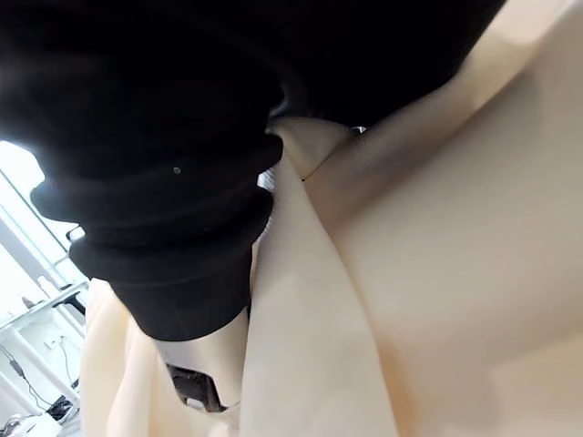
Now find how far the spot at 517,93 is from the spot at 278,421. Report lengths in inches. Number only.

4.6

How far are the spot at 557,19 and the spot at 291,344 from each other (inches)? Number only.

4.7

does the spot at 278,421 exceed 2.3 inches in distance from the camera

Yep.

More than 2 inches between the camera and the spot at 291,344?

Yep.

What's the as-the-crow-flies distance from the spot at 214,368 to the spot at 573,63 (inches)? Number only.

5.1

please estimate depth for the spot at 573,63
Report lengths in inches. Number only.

2.8

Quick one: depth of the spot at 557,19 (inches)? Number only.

3.0

